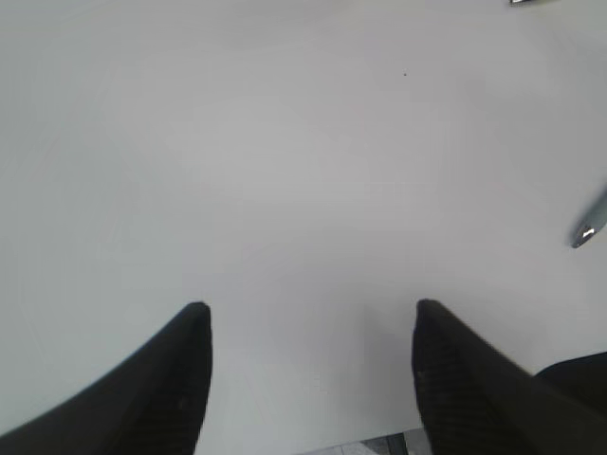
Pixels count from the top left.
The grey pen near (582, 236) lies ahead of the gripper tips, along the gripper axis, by 0.19 m.
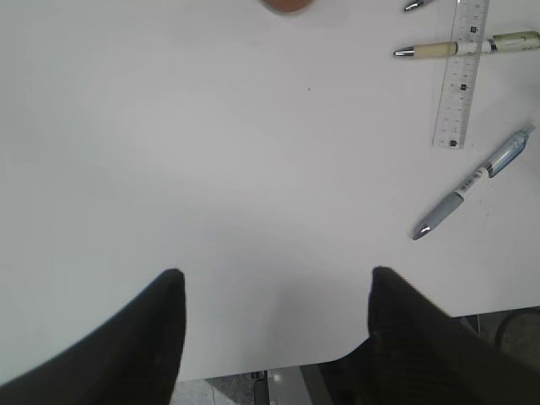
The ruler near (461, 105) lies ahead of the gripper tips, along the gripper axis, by 0.28 m.
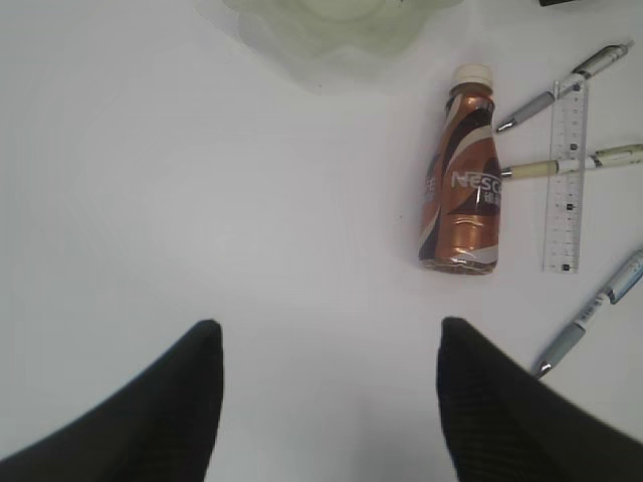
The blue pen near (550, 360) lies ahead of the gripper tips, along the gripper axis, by 0.22 m.
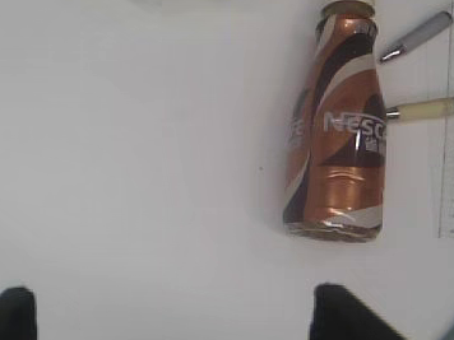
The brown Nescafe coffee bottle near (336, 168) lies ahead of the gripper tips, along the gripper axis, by 0.23 m.
